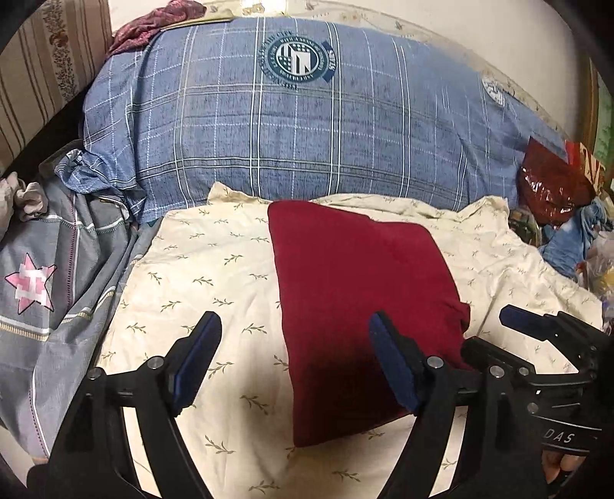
**Question:** In three-dimensional space, how far apart are the surface at (406, 346) and the surface at (383, 269) in cm? Roughly is fine. Say it as you would aloud.
**Answer:** fifteen centimetres

**Question:** In three-dimensional space, how far apart are the surface at (355, 245) and the surface at (226, 80) in cm? Roughly is fine. Say it as you would aloud.
**Answer:** thirty-nine centimetres

**Question:** In three-dimensional space, how far apart are the surface at (305, 361) and the surface at (166, 73) in cm? Roughly is fine. Say it as you would aloud.
**Answer:** fifty-five centimetres

**Question:** Camera distance of the surface at (226, 80) in cm? Roughly is fine. Say it as you would aloud.
**Answer:** thirty-five centimetres

